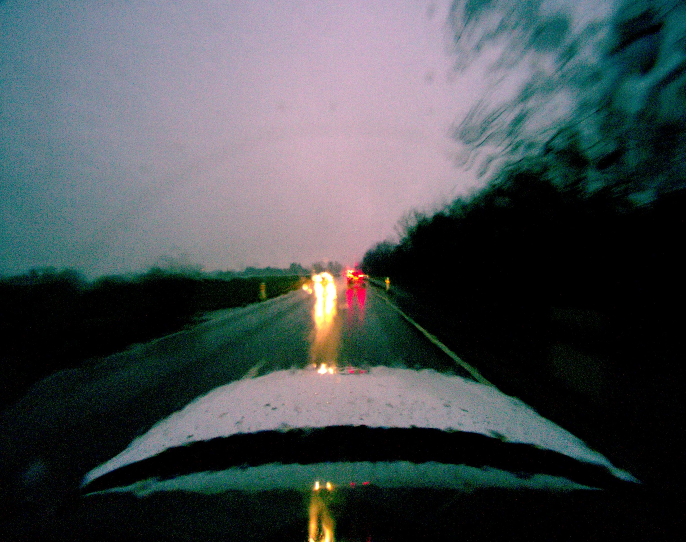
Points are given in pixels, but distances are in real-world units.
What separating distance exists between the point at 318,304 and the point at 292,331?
5.88 m

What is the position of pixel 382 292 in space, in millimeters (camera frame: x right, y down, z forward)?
(2666, 1707, 19760)

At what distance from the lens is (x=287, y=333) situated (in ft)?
21.4

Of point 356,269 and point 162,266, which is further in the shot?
point 356,269

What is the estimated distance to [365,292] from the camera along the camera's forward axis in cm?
2467

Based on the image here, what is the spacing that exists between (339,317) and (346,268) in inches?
640

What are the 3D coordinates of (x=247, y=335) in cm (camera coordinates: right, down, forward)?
(-256, 167, 657)

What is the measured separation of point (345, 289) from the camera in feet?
80.6

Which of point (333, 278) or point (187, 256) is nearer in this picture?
point (187, 256)

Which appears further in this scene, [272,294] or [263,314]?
[272,294]

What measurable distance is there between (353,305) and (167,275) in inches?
598

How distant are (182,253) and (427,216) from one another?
53.9 feet

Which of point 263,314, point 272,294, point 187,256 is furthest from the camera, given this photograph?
point 272,294

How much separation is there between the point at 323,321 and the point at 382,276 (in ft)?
42.8

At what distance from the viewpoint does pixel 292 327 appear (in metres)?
7.05

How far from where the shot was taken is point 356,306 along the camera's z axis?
24.5 meters

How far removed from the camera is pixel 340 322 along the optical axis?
7.71 metres

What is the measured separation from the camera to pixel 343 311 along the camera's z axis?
31.7 feet

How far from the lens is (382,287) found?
794 inches

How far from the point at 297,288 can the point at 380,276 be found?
10.8 metres

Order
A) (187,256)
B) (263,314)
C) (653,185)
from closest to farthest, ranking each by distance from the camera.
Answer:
(653,185), (187,256), (263,314)

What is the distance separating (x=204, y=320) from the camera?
9.32 m

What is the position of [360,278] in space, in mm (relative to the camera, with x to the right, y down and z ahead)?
(1195, 814, 24626)
